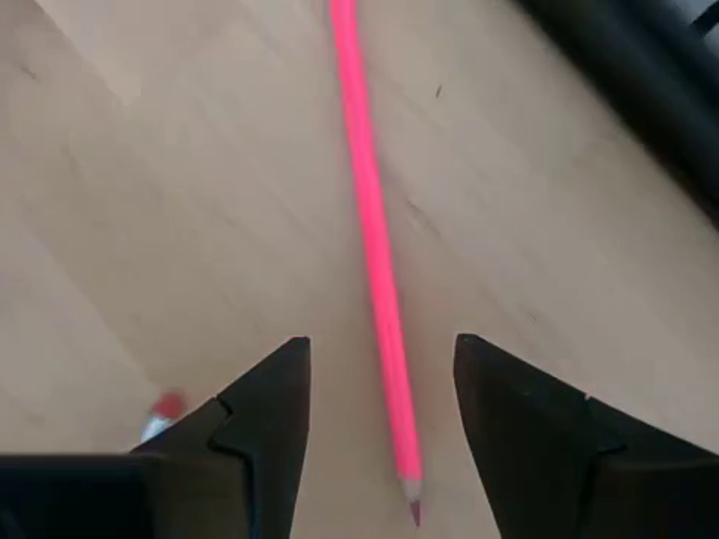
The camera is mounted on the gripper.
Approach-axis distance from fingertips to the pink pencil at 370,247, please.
around 0.042 m
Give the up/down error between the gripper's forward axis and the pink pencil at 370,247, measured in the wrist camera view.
up 0.012 m
